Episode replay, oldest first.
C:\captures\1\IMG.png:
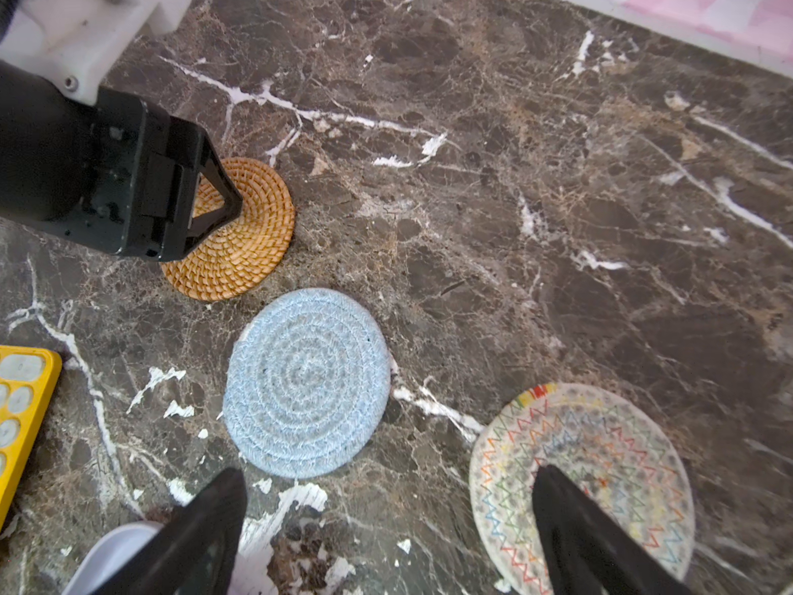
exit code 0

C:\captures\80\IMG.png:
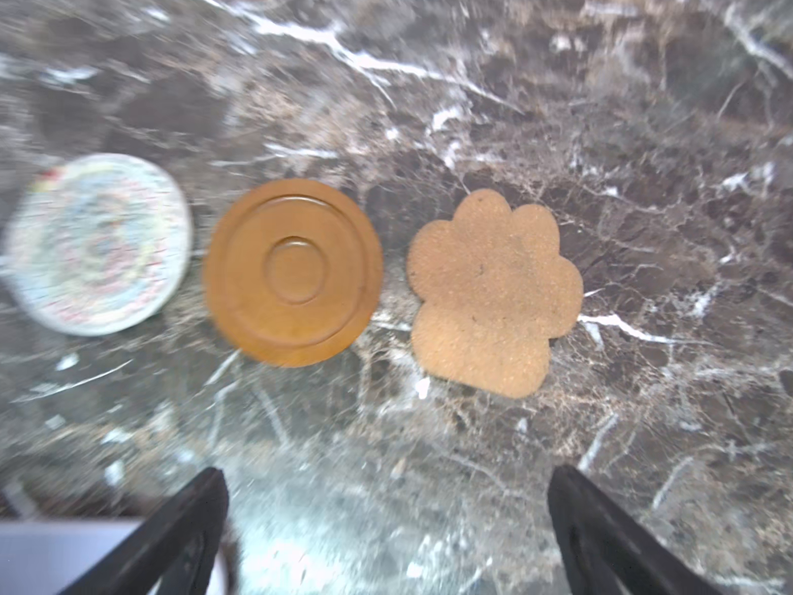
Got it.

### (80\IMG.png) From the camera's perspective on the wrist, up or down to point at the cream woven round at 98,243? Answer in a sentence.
Move the hand up.

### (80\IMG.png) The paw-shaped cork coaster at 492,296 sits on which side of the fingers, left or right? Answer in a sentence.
It's right for the paw-shaped cork coaster at 492,296.

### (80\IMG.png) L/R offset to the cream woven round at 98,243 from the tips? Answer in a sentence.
It's 17.4 centimeters left.

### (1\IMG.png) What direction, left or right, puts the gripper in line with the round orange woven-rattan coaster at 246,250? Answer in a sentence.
Pretty sure it's left.

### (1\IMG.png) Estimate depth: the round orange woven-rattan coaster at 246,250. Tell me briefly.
Roughly 24.2 centimeters.

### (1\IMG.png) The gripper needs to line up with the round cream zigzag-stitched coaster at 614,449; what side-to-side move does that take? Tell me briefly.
Best guess: 12.0 centimeters right.

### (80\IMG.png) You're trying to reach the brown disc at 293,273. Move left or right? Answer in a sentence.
For the brown disc at 293,273, it's left.

